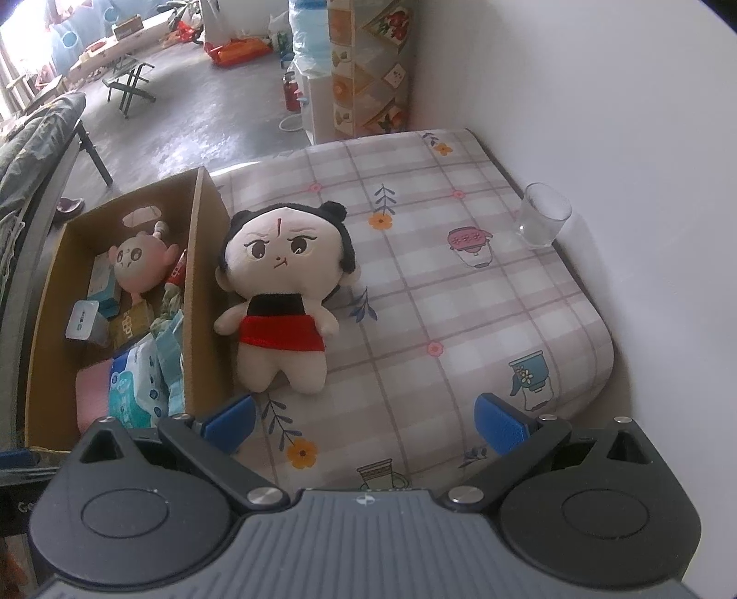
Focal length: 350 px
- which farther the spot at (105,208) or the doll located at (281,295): The spot at (105,208).
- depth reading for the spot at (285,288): 341 millimeters.
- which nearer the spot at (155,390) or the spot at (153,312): The spot at (155,390).
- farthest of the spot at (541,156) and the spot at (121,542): The spot at (541,156).
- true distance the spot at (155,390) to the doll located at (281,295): 200 millimeters.
